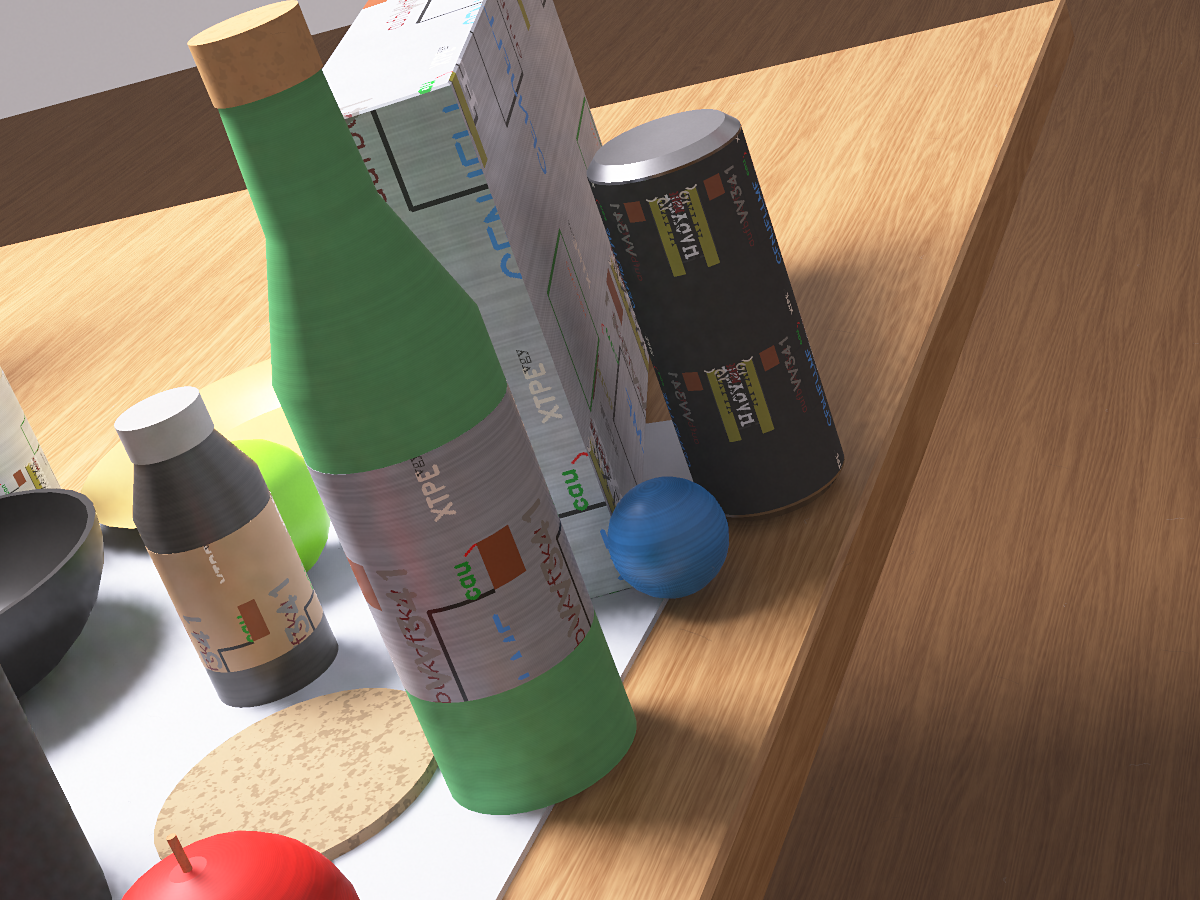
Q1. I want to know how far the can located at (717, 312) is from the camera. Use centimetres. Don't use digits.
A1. sixty-four centimetres

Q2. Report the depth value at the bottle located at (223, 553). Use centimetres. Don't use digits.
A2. sixty-six centimetres

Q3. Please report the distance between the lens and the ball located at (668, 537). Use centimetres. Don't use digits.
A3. sixty-three centimetres

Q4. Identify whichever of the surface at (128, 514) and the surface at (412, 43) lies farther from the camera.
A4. the surface at (128, 514)

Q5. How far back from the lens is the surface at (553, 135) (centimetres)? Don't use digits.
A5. seventy-six centimetres

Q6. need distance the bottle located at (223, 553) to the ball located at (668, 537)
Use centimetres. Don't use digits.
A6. fifteen centimetres

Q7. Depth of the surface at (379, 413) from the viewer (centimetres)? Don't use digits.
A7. fifty-two centimetres

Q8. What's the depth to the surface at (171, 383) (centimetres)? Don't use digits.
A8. one hundred four centimetres

